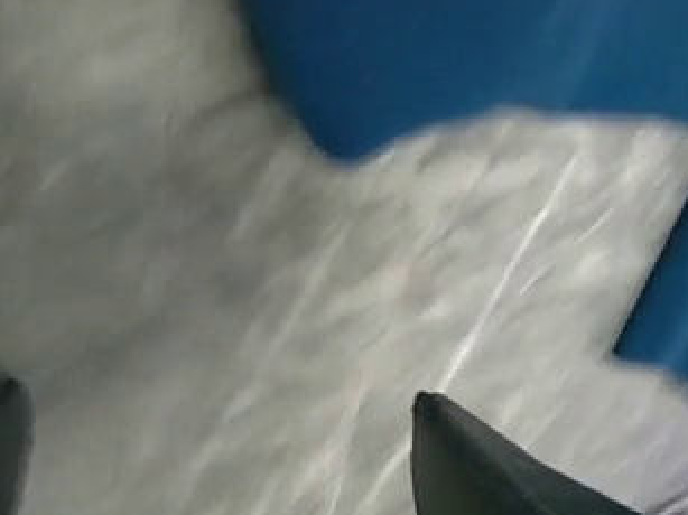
So which is further, point 182,164 or point 214,357? Tell me briefly.
Answer: Point 214,357 sits farther back.
For point 518,350 and point 290,495, whose distance to the camera is larger? Tell me briefly.
Answer: I'd go with point 518,350.
Find the depth of point 610,213. In millimeters, please. Tell me briefly.
Answer: Maybe 286 millimetres.
Is it point 326,296 or point 680,294 that's farther from the camera? Tell me briefly.
Answer: Point 680,294 is more distant.
